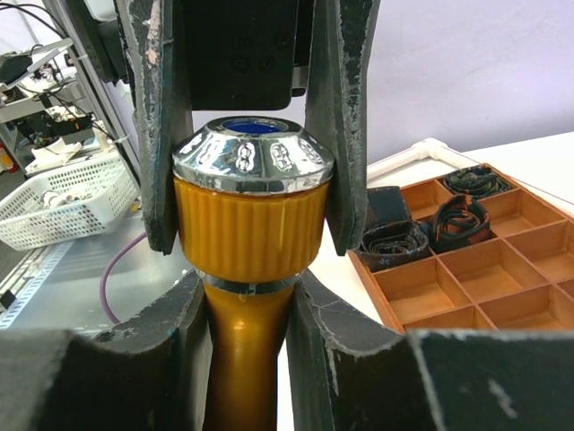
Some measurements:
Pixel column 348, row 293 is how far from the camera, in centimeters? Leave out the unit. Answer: 54.6
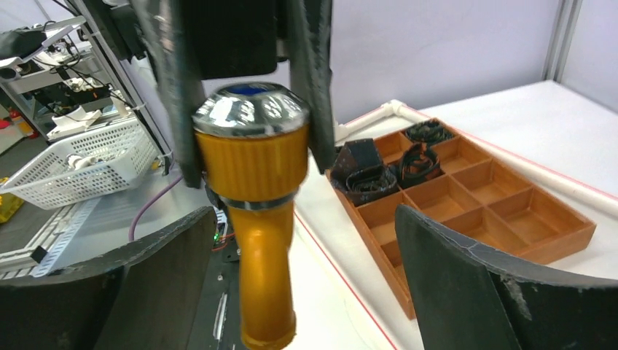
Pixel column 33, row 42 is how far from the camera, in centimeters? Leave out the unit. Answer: 57.2
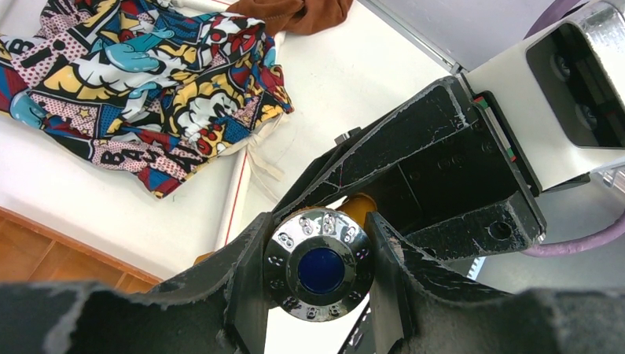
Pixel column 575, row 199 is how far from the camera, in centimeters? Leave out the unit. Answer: 63.2
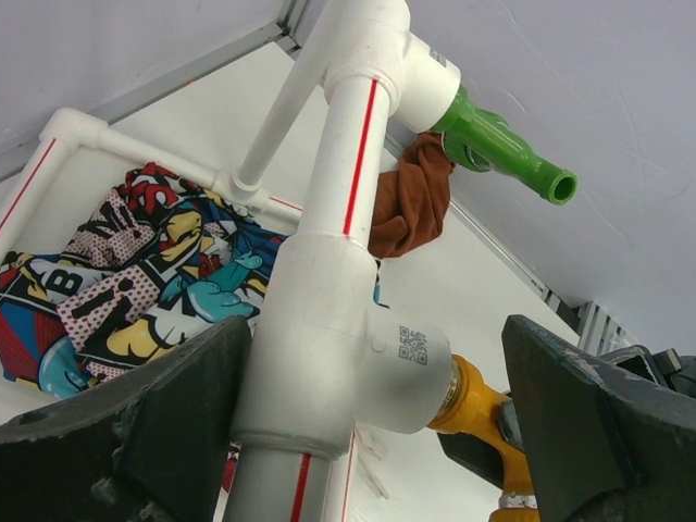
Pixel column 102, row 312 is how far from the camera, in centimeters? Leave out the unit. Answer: 42.3
